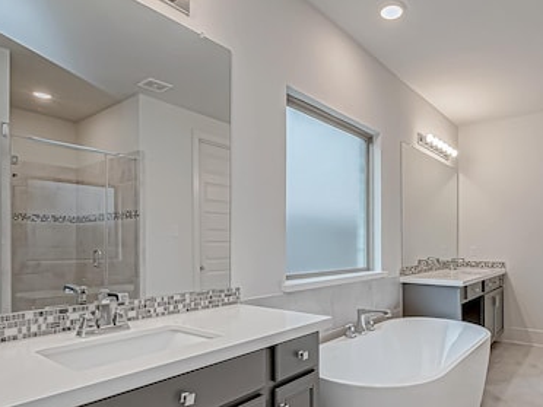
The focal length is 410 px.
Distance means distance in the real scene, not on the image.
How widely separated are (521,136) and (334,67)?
275cm

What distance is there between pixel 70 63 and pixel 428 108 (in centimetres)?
335

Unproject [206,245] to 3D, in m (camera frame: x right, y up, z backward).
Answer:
(-0.27, -0.19, -1.88)

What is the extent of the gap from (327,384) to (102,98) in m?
1.46

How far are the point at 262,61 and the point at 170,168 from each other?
0.80 meters

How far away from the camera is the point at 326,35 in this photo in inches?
106

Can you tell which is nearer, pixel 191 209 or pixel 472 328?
pixel 191 209

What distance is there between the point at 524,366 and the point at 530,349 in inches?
26.4

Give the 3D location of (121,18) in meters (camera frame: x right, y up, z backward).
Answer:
(-0.55, 0.69, -1.73)

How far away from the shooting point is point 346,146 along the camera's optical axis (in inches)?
120

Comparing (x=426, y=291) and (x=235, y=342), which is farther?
(x=426, y=291)

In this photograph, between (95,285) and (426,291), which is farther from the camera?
(426,291)

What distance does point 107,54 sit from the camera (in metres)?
1.70

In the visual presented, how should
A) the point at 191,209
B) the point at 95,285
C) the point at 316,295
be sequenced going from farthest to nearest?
the point at 316,295, the point at 191,209, the point at 95,285

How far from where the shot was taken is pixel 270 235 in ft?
7.10

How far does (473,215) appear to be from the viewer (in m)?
4.51

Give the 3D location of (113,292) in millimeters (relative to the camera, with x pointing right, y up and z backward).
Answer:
(-564, -331, -1585)

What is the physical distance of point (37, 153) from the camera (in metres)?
1.46

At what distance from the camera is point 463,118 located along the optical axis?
4.51 m

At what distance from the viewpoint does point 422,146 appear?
384 cm

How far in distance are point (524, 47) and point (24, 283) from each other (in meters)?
3.29

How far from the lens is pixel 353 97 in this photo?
116 inches

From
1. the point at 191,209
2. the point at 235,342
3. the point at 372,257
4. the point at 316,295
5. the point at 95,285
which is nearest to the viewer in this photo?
the point at 235,342
